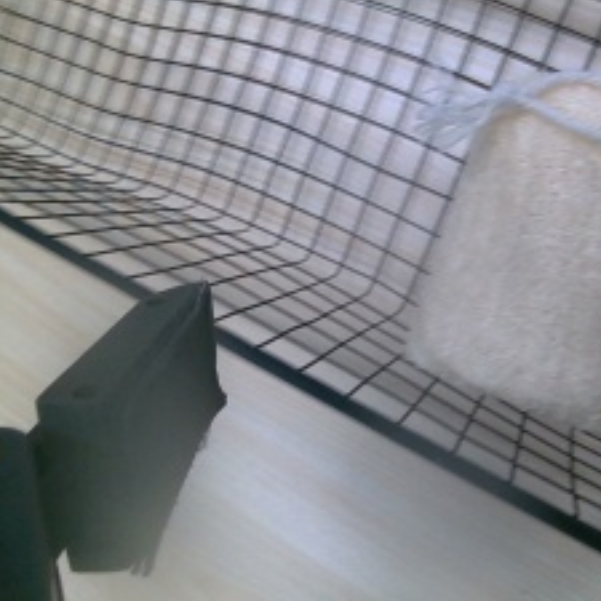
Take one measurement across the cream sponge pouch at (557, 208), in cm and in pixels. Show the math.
True size ≈ 7.3 cm
Edge pixels: (517, 403), (585, 73)
Apparent size = sqrt((585 - 517)^2 + (403 - 73)^2) = 337 px
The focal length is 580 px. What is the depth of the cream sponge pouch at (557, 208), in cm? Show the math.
Depth = focal length * true size / apparent size = 580 * 7.3 / 337 = 12.6 cm
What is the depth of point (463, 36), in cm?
19.2
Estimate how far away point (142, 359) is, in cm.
7.4
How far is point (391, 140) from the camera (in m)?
0.202
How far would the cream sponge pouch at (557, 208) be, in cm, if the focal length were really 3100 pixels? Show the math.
Depth = focal length * true size / apparent size = 3100 * 7.3 / 337 = 67.2 cm
